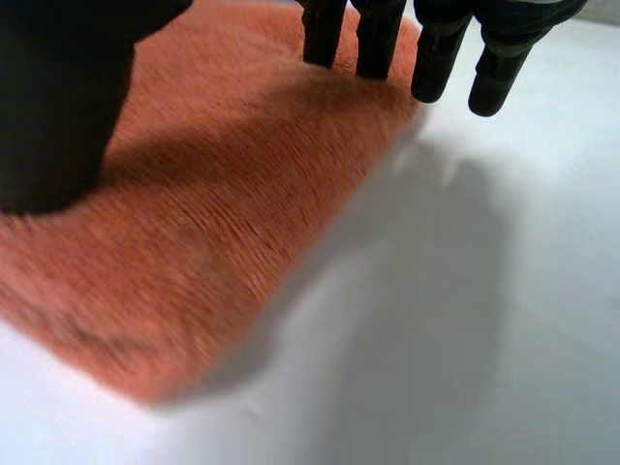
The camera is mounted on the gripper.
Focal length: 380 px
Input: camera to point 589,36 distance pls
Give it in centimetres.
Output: approximately 40.2 cm
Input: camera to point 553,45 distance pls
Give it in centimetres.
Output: approximately 36.1 cm
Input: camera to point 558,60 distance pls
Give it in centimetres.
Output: approximately 31.7 cm
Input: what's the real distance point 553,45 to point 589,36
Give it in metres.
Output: approximately 0.081 m
